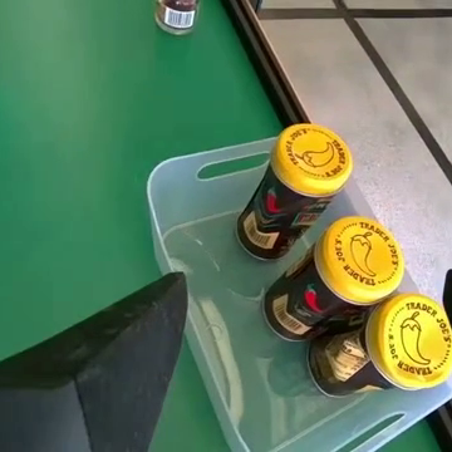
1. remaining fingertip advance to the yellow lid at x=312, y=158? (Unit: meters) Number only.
0.149
